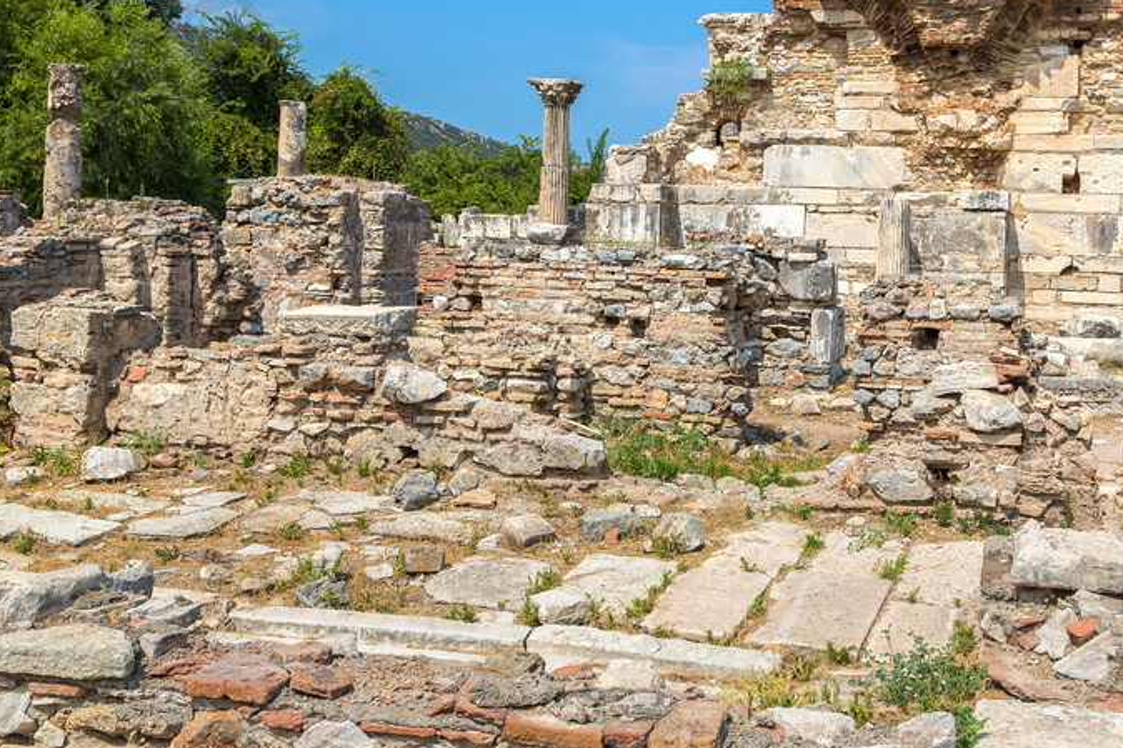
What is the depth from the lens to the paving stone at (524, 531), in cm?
550.0
